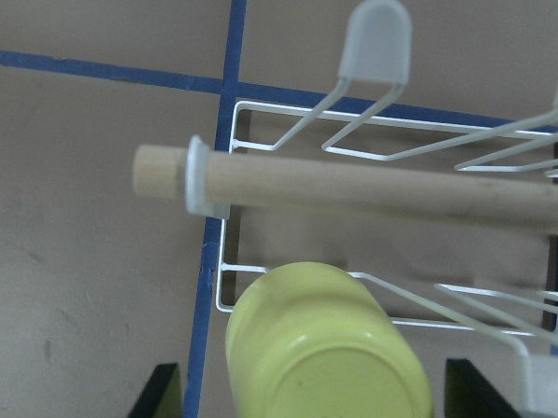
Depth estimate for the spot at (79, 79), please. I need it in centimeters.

28.1 centimeters

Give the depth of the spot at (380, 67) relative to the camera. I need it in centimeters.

12.9 centimeters

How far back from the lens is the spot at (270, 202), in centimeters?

11.0 centimeters

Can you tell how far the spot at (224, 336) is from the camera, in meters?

0.277 meters

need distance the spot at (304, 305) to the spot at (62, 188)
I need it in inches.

8.1 inches

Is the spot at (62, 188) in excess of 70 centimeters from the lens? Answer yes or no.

no

